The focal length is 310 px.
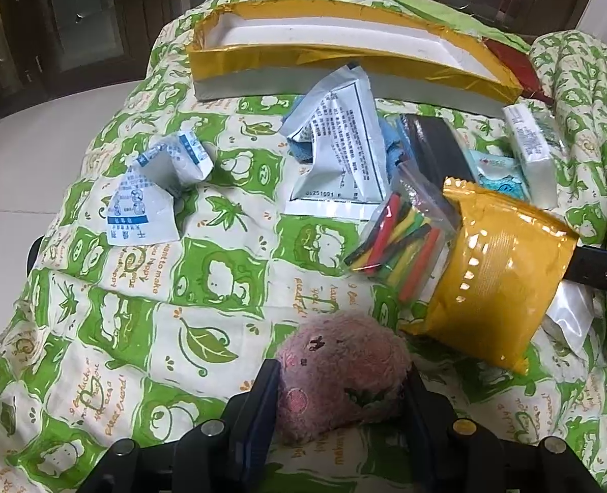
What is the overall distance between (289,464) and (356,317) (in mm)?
59

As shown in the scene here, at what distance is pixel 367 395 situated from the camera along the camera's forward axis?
0.09m

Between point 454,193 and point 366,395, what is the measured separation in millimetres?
87

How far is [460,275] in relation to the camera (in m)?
0.12

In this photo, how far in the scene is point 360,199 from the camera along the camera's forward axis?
17.0 cm

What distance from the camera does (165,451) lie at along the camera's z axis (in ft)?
0.22

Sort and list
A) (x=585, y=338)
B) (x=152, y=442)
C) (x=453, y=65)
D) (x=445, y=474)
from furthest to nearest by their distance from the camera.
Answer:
(x=453, y=65) → (x=585, y=338) → (x=152, y=442) → (x=445, y=474)

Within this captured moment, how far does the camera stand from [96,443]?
91 mm

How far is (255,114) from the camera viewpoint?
0.22 m

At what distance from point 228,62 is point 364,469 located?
245 millimetres

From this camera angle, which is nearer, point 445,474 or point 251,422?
point 445,474

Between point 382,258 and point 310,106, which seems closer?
point 382,258

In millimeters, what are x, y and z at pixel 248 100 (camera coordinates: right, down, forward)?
(-45, -115, 225)

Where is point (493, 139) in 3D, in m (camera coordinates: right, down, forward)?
(0.165, -0.102, 0.231)

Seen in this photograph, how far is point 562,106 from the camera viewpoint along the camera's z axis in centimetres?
24.4

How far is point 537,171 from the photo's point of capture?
0.522 ft

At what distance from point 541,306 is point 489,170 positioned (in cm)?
11.9

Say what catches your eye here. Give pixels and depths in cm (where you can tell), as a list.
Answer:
- green patterned quilt [136,299]: 13.1 cm
- yellow pouch [491,288]: 11.1 cm
- gold-rimmed white box [340,60]
- pink plush toy [340,375]: 9.7 cm
